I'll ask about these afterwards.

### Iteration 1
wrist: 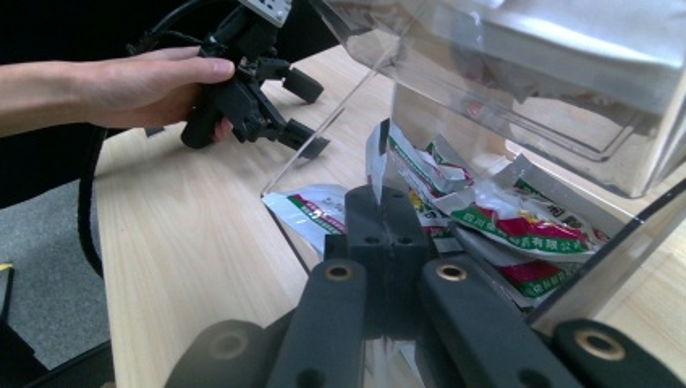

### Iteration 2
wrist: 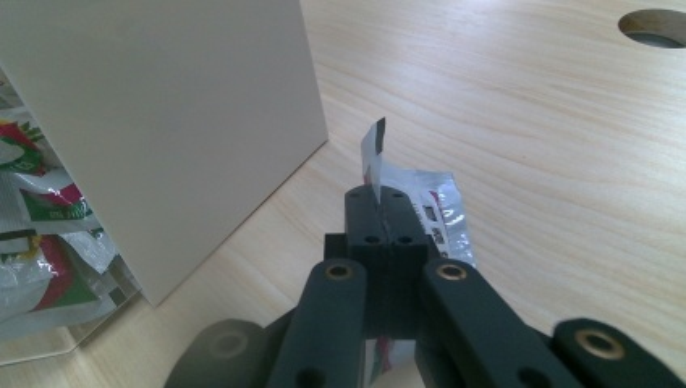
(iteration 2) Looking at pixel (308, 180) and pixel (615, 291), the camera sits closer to pixel (615, 291).
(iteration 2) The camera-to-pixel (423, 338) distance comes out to 7.7 cm.
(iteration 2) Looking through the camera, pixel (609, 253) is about 14.6 cm away.
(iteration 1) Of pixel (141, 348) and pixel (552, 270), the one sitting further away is pixel (141, 348).
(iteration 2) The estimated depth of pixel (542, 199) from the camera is 16.6 cm.
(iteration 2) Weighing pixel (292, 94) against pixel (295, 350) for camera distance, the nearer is pixel (295, 350).
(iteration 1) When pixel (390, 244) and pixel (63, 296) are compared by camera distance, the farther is pixel (63, 296).
